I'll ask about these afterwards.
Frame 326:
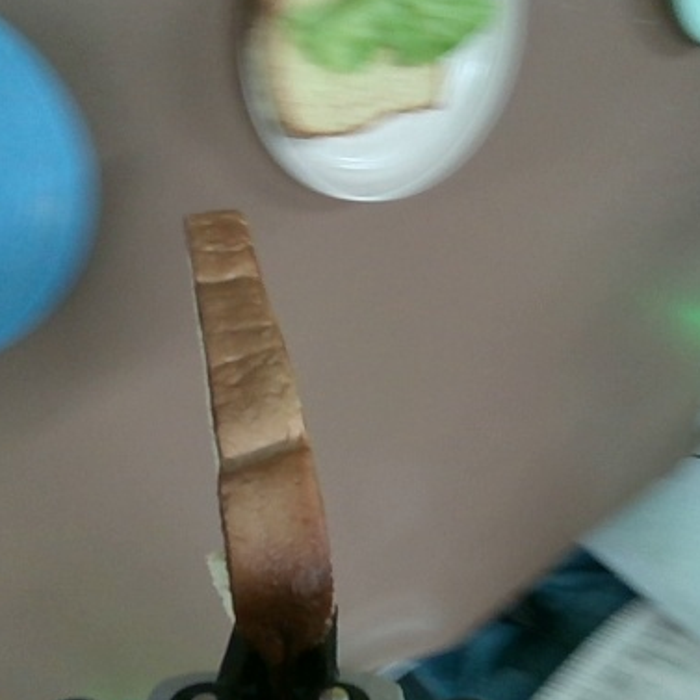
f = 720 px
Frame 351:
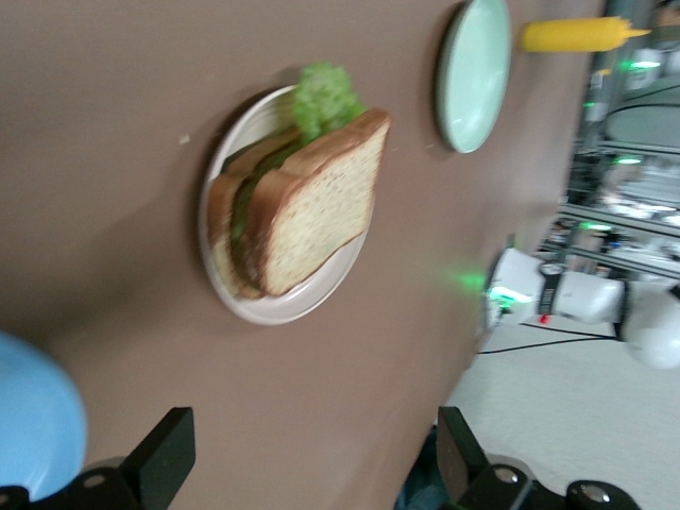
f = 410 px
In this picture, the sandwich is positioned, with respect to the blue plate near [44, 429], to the right.
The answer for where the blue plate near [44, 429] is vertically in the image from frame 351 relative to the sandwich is down.
